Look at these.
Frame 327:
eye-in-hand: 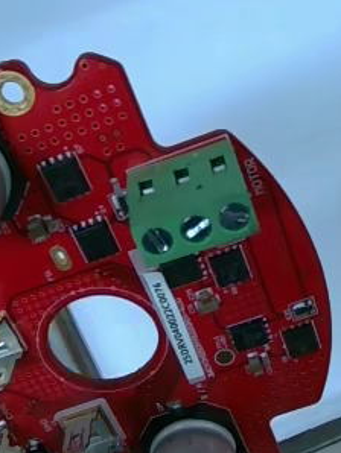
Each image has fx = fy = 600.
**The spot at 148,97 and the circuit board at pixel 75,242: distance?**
It comes to 11.6 centimetres.

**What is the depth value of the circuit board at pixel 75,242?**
10.8 centimetres.

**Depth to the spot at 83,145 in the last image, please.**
It's 10.2 centimetres away.

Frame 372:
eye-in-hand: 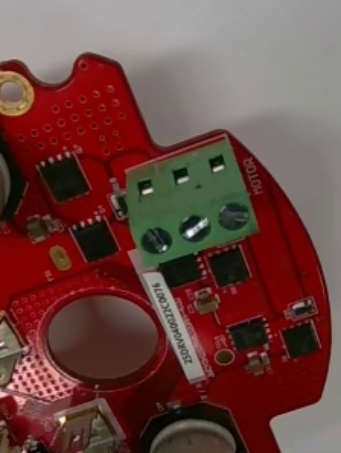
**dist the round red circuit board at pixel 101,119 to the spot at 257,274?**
That's roughly 3.8 centimetres.

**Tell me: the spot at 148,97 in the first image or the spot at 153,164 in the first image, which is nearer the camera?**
Pretty sure it's the spot at 153,164 in the first image.

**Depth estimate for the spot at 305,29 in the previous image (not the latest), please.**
Looks like 21.0 centimetres.

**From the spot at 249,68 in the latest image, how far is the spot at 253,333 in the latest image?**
Approximately 4.8 centimetres.

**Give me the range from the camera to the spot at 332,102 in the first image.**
Estimated at 21.8 centimetres.

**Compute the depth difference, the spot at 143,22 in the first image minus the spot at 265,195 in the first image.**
Close to 10.3 centimetres.

